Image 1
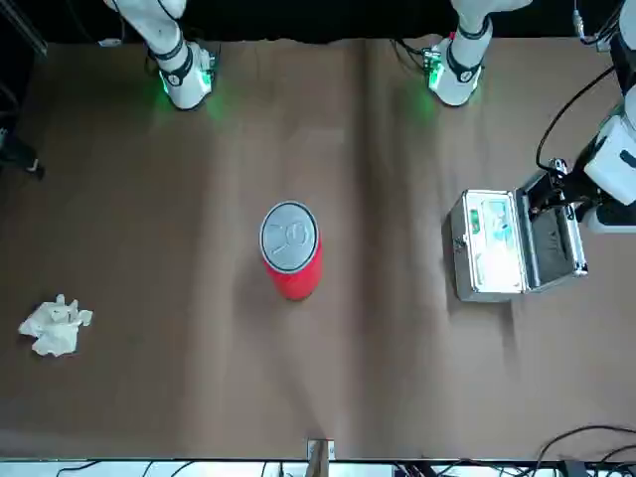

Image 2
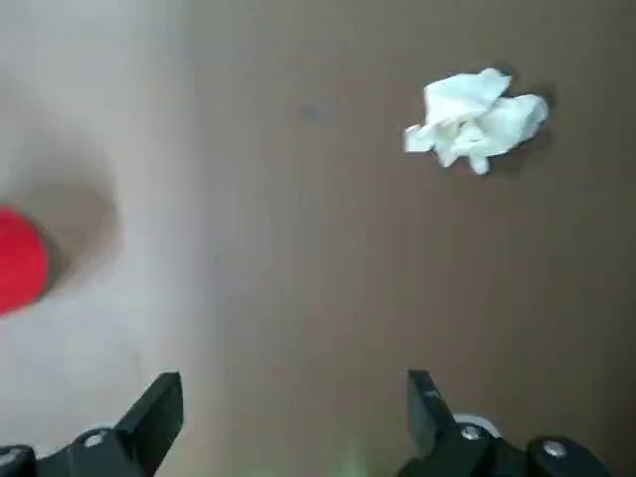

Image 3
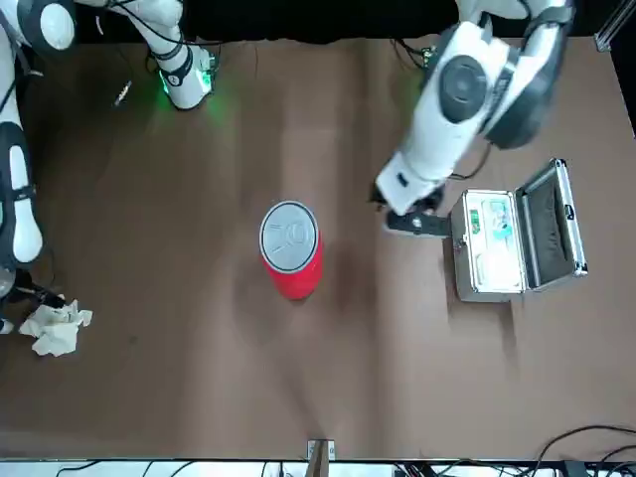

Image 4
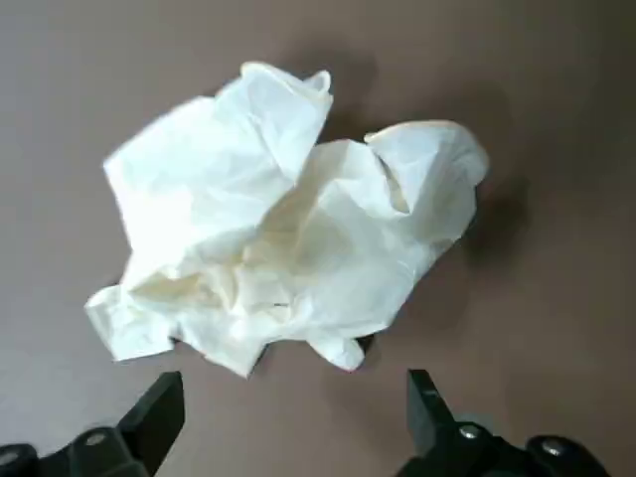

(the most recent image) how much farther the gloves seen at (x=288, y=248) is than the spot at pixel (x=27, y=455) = 85 mm
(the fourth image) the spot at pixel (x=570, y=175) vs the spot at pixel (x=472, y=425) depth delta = 99 mm
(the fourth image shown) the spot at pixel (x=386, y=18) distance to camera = 183 mm
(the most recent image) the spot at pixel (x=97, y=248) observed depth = 188 mm
